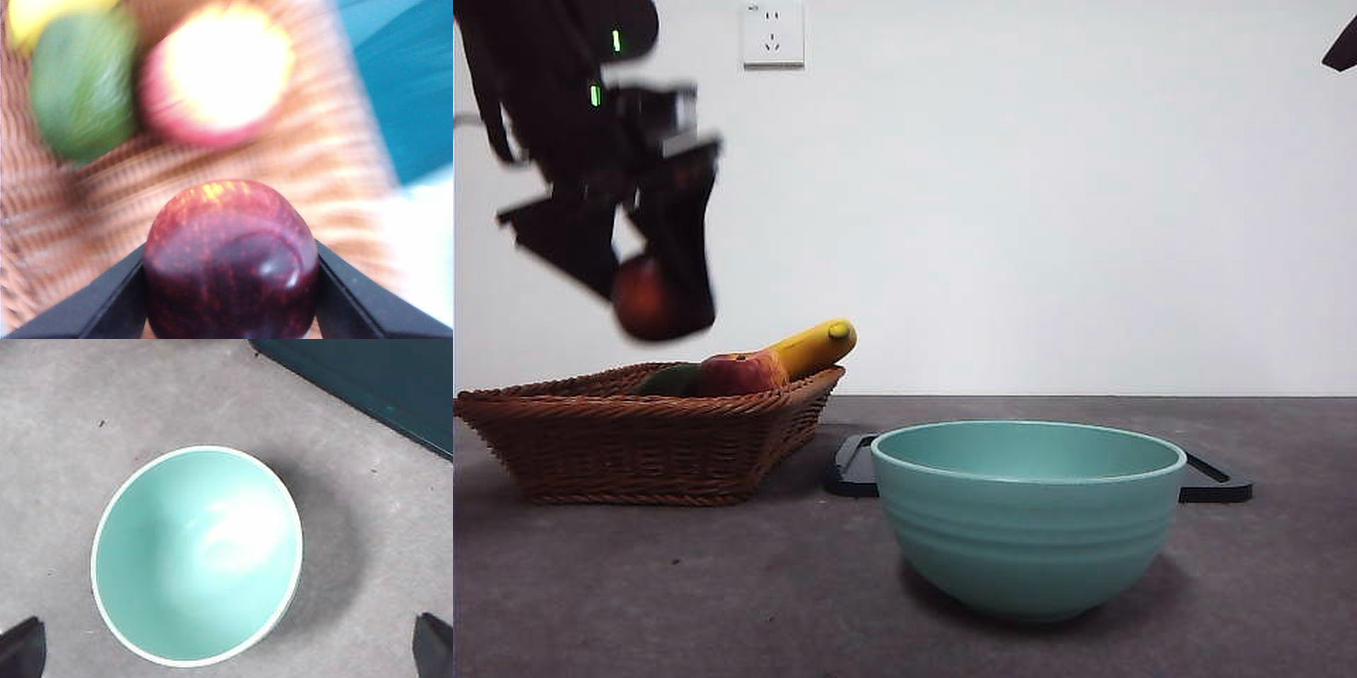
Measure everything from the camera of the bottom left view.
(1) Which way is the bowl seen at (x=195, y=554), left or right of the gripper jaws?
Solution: left
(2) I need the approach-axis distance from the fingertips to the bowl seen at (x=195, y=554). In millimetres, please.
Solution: approx. 230 mm
